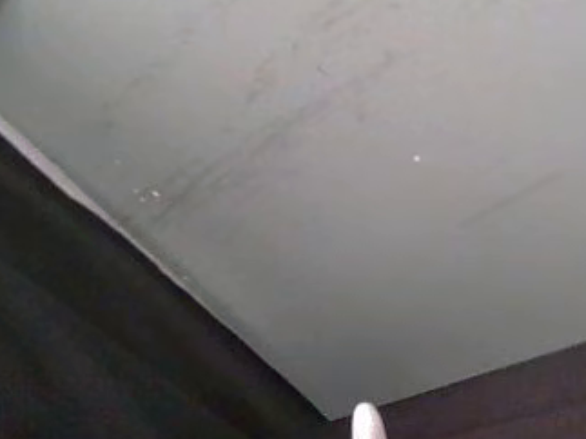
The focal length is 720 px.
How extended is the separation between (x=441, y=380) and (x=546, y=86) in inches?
17.62

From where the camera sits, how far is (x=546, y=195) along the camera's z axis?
69.9 centimetres

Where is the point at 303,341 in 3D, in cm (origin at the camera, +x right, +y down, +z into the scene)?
(1.6, 16.9, 98.6)

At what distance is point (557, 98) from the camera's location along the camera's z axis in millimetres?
634

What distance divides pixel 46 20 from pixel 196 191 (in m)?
0.25

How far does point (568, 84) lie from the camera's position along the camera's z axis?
2.042 feet

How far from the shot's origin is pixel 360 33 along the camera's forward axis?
67.0 centimetres

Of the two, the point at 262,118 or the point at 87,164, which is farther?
the point at 87,164

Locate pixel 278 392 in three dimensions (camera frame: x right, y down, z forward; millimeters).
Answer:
(-20, 246, 1013)

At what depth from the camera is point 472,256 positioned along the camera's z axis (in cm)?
78.3

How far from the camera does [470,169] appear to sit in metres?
0.71

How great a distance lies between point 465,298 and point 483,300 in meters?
0.02

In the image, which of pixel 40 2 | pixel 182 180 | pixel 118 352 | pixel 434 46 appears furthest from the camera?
pixel 118 352

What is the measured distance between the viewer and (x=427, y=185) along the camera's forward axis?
29.41 inches

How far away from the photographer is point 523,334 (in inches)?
32.61

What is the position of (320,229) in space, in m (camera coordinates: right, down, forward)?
(0.033, 0.012, 0.843)

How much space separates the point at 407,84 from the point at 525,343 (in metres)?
0.36

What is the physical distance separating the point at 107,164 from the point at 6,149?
0.440ft

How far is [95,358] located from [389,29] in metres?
0.59

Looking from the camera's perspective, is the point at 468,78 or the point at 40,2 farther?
the point at 40,2

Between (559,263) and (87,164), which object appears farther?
(87,164)

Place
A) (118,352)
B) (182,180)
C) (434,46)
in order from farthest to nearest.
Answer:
(118,352), (182,180), (434,46)

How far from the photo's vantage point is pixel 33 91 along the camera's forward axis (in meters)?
0.88
